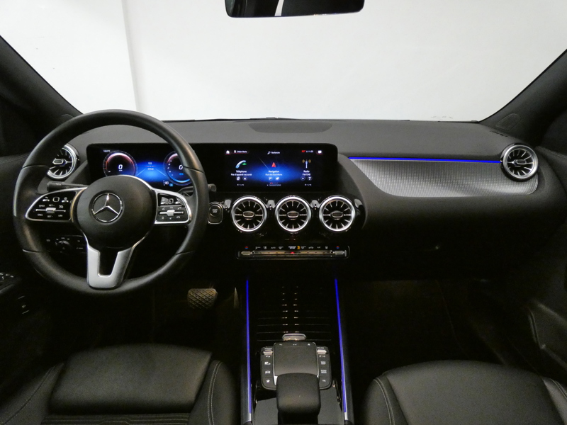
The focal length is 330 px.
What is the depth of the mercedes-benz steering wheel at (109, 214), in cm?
66.2
